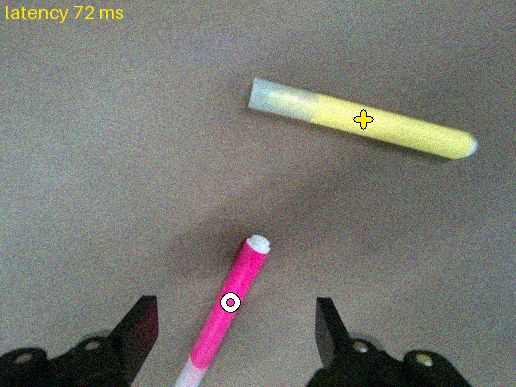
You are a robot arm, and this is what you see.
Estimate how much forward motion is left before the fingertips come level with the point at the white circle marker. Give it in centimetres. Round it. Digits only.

3

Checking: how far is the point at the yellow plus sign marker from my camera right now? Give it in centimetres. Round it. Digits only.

17

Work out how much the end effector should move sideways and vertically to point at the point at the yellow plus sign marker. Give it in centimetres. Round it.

right 7, up 10

